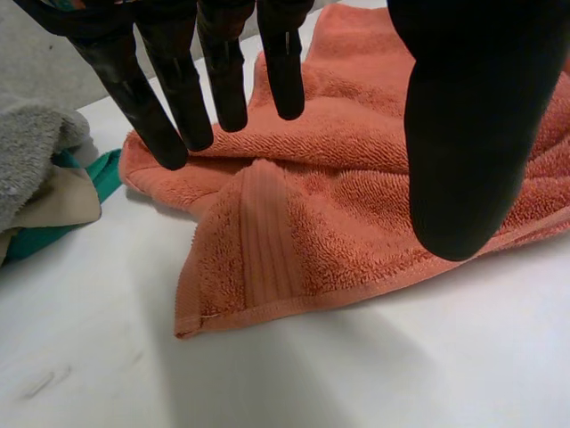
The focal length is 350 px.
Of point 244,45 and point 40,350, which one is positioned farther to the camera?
point 244,45

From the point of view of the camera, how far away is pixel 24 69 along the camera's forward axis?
561 mm

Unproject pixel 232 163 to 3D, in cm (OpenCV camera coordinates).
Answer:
(-4.2, -4.2, 27.5)

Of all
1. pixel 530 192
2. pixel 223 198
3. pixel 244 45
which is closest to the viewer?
pixel 530 192

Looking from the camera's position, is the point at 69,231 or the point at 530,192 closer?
the point at 530,192

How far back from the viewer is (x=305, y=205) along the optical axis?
8.47 inches

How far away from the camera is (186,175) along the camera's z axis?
272 mm

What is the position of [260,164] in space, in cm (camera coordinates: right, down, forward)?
(-1.8, -3.7, 24.4)

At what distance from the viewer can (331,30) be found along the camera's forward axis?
0.450 m

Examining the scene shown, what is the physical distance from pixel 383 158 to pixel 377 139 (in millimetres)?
14

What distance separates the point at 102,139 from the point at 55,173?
0.156 metres

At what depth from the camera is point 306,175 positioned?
9.44 inches

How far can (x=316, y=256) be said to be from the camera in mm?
192

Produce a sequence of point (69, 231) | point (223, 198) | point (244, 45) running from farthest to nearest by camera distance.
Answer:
point (244, 45) → point (69, 231) → point (223, 198)

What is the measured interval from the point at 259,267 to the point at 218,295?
0.089ft

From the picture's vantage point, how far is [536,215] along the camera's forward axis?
0.551 feet

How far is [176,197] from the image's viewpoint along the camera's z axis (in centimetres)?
25.8

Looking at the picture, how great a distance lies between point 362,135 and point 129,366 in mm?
190

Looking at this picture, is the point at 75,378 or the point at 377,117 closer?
the point at 75,378

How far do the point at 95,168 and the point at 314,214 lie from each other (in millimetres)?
258

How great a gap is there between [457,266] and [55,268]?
10.61 inches

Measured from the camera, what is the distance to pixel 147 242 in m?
0.257

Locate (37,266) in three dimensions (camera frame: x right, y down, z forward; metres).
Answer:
(-0.187, 0.037, 0.261)
